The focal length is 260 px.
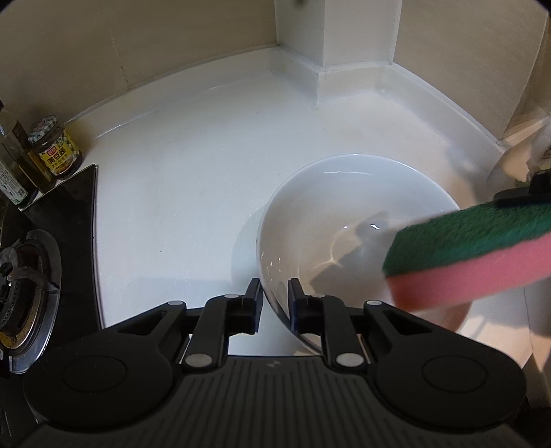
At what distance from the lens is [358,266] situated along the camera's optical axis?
0.204 m

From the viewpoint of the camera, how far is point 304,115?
318mm

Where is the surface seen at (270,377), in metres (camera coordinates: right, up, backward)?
(-0.002, -0.036, -0.057)

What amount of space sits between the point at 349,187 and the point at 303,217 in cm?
4.3

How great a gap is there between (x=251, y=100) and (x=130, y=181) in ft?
0.652

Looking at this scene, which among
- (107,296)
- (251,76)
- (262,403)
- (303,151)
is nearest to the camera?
(262,403)

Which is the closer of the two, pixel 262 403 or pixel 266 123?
pixel 262 403

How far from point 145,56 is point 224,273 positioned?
0.337m

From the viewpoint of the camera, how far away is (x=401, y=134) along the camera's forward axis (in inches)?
11.79

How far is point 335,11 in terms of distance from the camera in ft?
0.881

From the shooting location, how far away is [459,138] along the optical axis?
29.0 centimetres

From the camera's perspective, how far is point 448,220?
0.463 ft

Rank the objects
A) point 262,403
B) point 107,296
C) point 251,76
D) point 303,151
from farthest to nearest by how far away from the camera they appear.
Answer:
point 251,76
point 303,151
point 107,296
point 262,403

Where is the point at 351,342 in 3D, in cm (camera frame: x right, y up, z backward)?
(2.1, -3.3, -6.9)

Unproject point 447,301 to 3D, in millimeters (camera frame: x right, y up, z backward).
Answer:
(102, -44, -131)

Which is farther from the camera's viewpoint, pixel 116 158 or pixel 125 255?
pixel 116 158

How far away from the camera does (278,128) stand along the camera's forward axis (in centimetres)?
30.5

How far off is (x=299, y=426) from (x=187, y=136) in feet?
1.078

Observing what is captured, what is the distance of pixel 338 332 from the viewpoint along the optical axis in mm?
74

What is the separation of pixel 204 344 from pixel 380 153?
0.924ft

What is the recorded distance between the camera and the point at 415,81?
320 mm

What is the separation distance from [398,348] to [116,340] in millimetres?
84

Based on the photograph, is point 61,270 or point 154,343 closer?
point 154,343
